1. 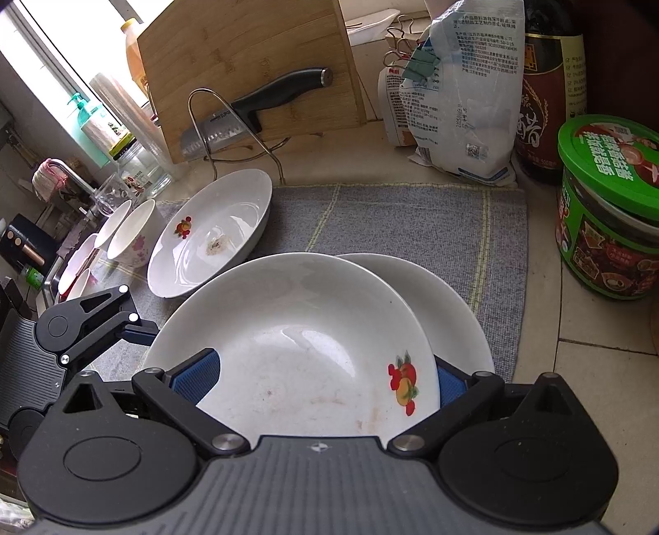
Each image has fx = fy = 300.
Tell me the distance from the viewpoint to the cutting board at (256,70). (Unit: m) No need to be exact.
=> Roughly 0.27 m.
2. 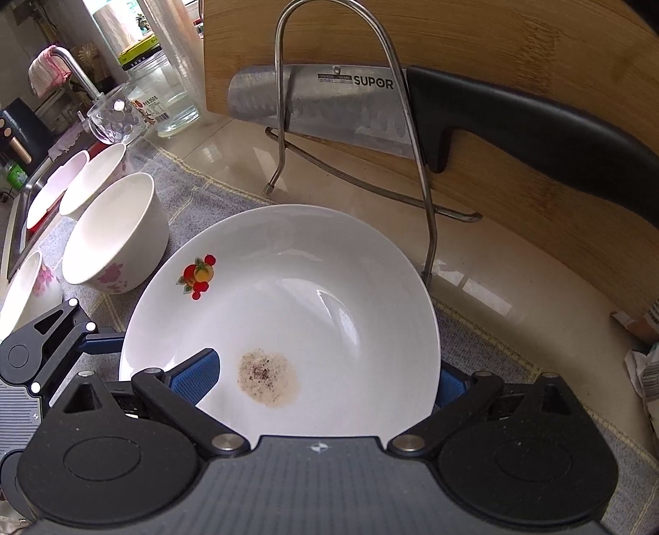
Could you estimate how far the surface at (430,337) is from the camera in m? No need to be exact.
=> Maybe 0.12 m.
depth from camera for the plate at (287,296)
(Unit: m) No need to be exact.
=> 0.18 m, roughly.
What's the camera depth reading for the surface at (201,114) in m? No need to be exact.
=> Estimated at 0.33 m.
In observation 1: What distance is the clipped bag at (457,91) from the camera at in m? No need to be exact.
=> The camera is 0.17 m from the clipped bag at (457,91).
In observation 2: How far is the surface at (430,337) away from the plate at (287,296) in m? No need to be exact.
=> It's about 0.09 m.
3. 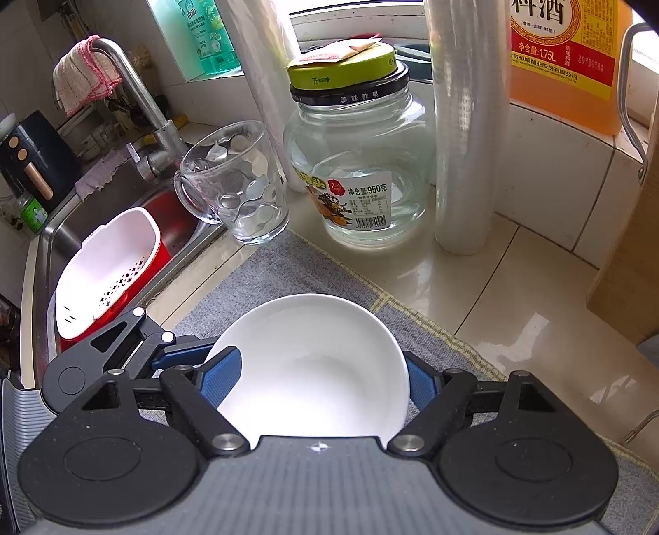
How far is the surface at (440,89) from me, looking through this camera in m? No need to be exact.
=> That's 0.14 m.
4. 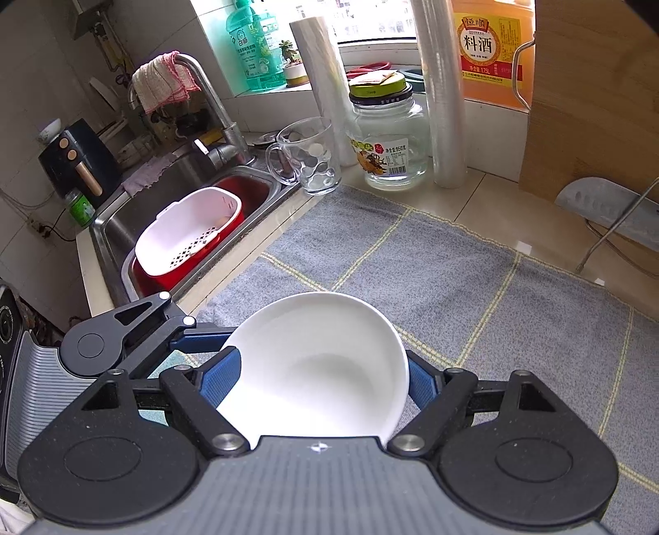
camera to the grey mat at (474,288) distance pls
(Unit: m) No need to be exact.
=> Roughly 0.27 m from the viewpoint.
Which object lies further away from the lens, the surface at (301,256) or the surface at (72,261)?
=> My answer is the surface at (72,261).
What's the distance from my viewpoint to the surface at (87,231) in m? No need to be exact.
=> Somewhere near 0.72 m.
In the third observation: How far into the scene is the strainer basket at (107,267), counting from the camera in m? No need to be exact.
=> The strainer basket at (107,267) sits about 0.41 m away.
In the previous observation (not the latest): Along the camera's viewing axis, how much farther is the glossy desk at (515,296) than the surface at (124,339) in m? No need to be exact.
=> Looks like 0.05 m.
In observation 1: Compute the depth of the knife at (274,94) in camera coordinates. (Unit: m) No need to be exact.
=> That's 0.25 m.
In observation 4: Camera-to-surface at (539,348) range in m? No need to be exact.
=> The surface at (539,348) sits about 0.21 m away.
